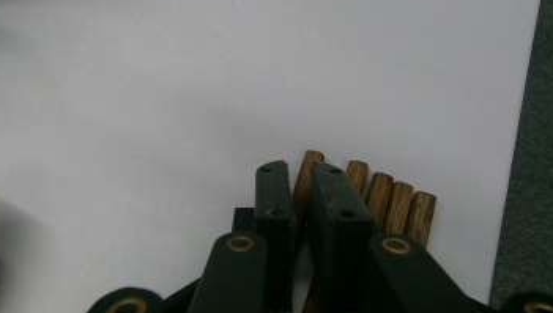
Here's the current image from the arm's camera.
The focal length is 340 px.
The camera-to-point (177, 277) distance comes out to 10.4 centimeters.
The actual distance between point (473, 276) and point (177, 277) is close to 9.2 centimeters.
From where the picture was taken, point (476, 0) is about 16.3 centimeters away.
